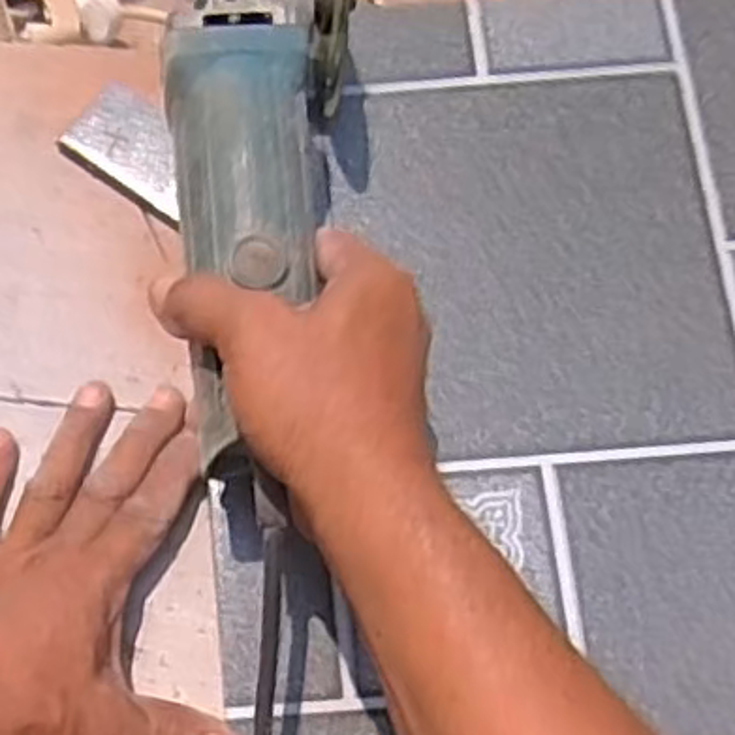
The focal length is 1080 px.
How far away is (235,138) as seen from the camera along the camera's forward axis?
449 mm

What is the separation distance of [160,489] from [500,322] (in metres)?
0.181

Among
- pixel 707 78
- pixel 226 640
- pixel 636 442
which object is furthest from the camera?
pixel 707 78

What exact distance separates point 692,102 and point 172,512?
334mm

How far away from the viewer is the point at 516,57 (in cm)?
57.7

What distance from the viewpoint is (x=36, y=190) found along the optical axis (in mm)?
548

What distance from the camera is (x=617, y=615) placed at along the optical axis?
491 millimetres

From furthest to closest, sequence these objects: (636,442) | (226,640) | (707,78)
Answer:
1. (707,78)
2. (636,442)
3. (226,640)

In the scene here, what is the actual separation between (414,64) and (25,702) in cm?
36.6

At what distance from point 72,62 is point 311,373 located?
297mm

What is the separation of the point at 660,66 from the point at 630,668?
30.0 cm

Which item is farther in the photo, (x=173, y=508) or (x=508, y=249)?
(x=508, y=249)

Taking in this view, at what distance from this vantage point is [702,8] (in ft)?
1.961

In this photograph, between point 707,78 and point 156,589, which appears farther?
point 707,78

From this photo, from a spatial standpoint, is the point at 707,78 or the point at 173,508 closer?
the point at 173,508

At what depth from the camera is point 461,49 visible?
575 mm

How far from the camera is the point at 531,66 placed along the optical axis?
1.890ft

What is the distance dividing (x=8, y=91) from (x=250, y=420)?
11.58 inches

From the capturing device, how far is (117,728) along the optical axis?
1.411 ft

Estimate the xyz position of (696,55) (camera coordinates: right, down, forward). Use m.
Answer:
(0.166, -0.160, 0.587)

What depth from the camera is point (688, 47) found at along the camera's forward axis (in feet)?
1.927

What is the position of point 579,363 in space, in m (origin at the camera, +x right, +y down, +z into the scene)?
(0.098, -0.001, 0.528)

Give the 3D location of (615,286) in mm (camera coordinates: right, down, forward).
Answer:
(117, -39, 543)
